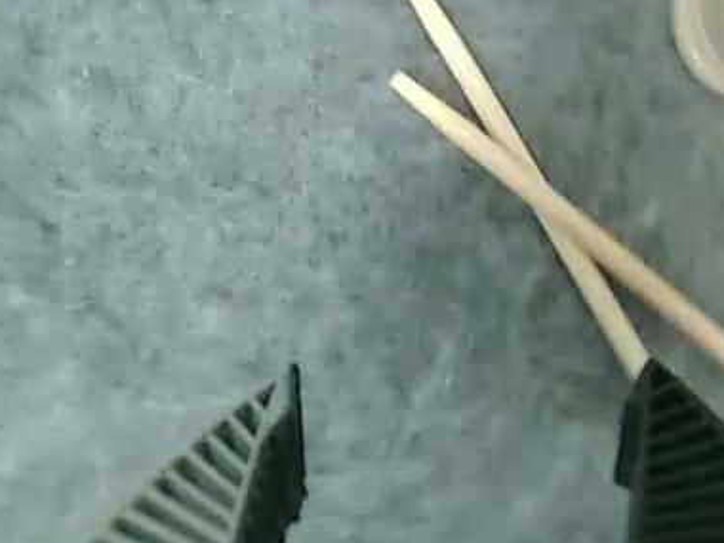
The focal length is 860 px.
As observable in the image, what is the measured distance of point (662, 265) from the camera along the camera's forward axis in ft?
0.644

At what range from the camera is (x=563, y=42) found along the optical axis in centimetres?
19.1

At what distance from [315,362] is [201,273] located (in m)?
0.031

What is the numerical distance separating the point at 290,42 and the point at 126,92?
36 mm

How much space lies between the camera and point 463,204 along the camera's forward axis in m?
0.186

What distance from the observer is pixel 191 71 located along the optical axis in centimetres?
18.5

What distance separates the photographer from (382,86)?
186 millimetres

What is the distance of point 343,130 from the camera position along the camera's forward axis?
0.185 meters

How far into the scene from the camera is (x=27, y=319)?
18.1 centimetres

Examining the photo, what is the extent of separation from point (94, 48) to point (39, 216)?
0.037 m

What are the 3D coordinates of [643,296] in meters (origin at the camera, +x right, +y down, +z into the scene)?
(0.064, 0.006, 0.195)

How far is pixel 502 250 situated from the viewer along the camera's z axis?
187 millimetres

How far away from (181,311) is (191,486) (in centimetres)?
8.1

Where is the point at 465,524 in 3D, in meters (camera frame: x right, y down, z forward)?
(0.023, 0.057, 0.190)

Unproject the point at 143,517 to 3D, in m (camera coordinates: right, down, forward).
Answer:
(-0.025, 0.029, 0.101)

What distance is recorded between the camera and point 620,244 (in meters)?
0.195

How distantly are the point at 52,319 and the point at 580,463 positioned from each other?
0.118 metres

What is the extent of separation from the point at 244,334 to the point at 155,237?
2.8 cm
